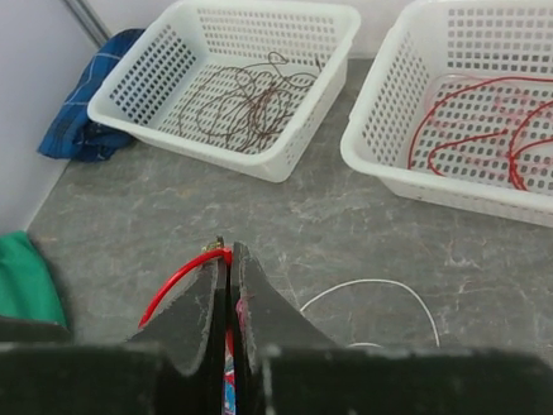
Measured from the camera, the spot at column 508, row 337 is 474 mm away.
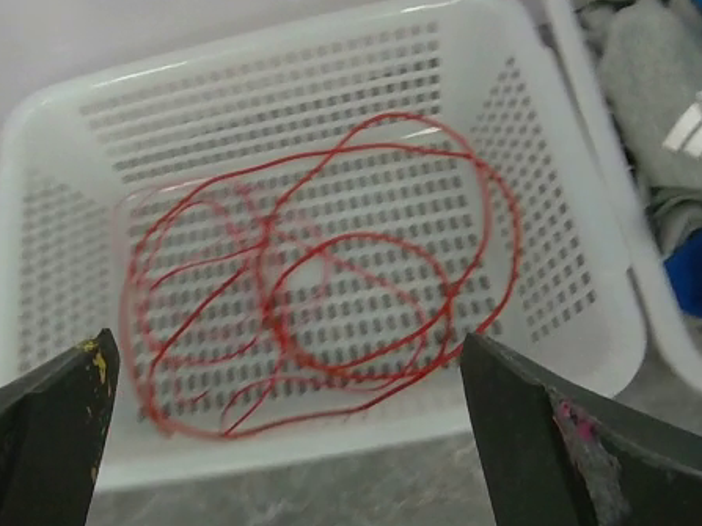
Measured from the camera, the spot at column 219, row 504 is 392 mm away.
